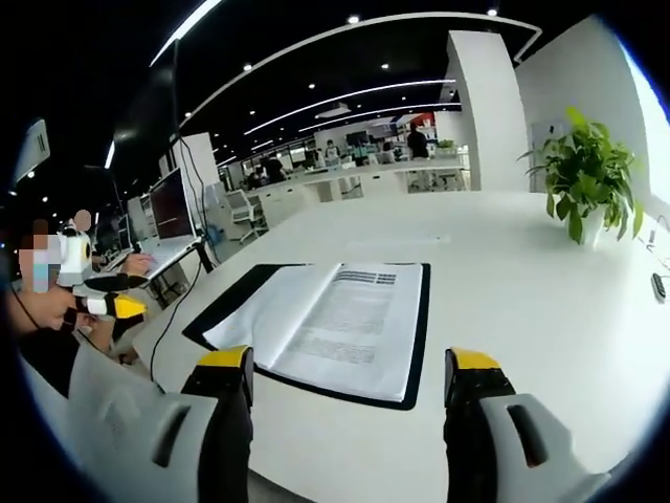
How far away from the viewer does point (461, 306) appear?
320mm

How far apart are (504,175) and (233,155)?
19.251ft

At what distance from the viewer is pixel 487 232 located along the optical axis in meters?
0.53

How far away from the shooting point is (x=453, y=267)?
0.42 meters

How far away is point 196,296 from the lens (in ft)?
1.77

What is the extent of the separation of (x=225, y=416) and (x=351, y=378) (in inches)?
7.61

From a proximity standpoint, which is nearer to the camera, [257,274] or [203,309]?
[203,309]

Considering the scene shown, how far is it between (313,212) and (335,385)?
95.4 centimetres

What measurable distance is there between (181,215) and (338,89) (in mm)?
5040

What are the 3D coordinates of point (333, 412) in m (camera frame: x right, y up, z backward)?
(-0.012, -0.181, -0.210)

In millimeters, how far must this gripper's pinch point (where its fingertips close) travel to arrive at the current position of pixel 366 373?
142

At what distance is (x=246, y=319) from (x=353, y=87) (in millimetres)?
5452

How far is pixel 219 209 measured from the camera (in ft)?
10.79

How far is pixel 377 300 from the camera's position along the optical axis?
1.225 feet

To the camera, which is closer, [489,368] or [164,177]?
[489,368]

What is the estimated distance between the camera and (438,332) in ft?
0.94

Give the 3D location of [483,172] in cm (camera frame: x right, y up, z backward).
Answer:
(169.6, 102.2, -216.6)

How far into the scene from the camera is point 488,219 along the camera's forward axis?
608mm

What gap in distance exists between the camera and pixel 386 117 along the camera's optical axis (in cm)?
549.7

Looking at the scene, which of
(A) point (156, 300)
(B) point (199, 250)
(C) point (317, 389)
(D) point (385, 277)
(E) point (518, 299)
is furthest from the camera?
(A) point (156, 300)

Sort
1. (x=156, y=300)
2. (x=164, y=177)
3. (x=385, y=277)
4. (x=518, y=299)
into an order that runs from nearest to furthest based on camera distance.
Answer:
1. (x=518, y=299)
2. (x=385, y=277)
3. (x=164, y=177)
4. (x=156, y=300)

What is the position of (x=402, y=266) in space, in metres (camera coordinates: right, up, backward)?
(0.124, -0.022, -0.457)

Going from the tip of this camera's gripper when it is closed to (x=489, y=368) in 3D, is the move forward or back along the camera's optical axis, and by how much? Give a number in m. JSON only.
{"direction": "back", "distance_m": 0.024}

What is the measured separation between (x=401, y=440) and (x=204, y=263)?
879 millimetres

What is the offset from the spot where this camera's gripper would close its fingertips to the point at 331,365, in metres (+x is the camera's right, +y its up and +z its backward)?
(-0.020, -0.080, -0.138)

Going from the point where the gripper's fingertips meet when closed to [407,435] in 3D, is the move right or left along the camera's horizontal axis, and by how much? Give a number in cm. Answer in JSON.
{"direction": "right", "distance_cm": 6.2}

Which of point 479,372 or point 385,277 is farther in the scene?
point 385,277
